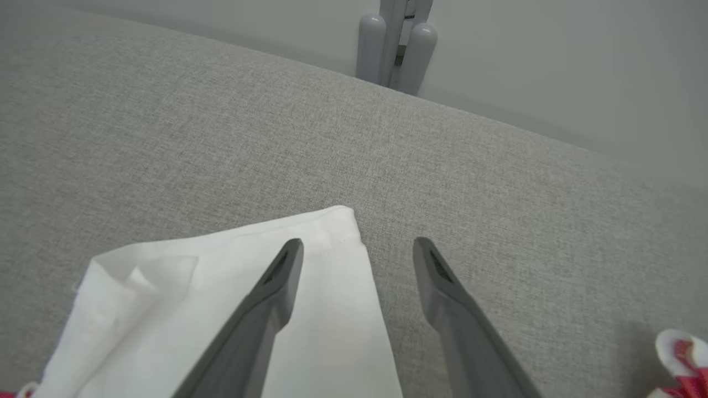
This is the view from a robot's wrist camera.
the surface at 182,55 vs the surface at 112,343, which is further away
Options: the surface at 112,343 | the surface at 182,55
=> the surface at 182,55
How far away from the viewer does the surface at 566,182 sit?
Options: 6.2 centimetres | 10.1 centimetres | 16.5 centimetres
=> 16.5 centimetres
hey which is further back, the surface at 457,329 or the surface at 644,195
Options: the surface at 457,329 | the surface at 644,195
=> the surface at 644,195
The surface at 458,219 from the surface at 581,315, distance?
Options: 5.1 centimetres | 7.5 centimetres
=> 7.5 centimetres
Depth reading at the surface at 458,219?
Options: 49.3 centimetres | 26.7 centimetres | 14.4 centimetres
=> 14.4 centimetres
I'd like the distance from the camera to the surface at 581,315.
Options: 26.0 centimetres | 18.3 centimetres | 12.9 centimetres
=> 12.9 centimetres
